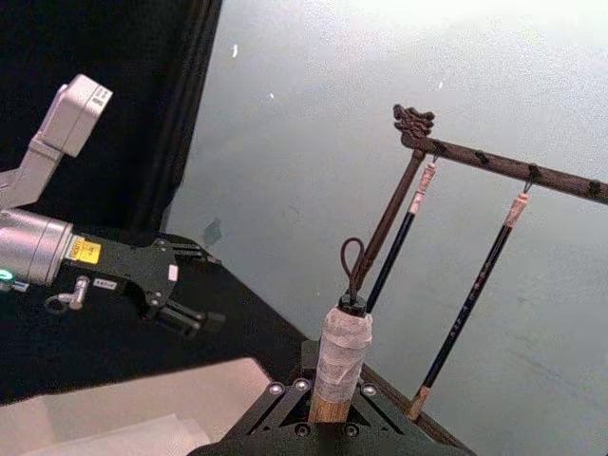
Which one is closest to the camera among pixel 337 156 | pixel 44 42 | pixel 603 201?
pixel 603 201

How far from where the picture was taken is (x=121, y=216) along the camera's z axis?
946mm

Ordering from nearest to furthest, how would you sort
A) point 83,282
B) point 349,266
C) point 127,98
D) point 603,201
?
point 603,201 < point 83,282 < point 349,266 < point 127,98

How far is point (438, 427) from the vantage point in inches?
12.77

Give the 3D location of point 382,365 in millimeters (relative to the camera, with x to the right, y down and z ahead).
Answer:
(117, 200, 543)

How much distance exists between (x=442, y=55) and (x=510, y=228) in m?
0.336

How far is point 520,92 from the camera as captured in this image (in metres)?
0.456

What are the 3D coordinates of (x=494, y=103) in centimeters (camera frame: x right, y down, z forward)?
(24.6, -16.0, 47.4)

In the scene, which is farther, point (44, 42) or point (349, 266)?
point (44, 42)

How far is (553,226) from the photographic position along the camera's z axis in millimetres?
420

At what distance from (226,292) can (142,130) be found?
485 millimetres

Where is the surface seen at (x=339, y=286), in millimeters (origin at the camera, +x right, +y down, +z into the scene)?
(61, 94, 608)

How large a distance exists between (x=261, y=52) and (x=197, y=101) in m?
0.229

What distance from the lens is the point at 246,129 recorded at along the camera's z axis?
2.660 feet

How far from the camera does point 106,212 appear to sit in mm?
919

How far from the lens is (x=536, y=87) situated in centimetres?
44.4

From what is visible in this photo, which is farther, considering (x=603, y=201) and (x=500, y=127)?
(x=500, y=127)

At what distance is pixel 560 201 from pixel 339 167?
0.321m

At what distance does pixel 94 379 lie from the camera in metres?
0.380

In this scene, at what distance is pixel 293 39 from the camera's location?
0.740 meters

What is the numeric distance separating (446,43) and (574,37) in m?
0.154

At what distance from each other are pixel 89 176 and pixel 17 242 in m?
0.654

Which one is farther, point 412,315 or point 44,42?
point 44,42
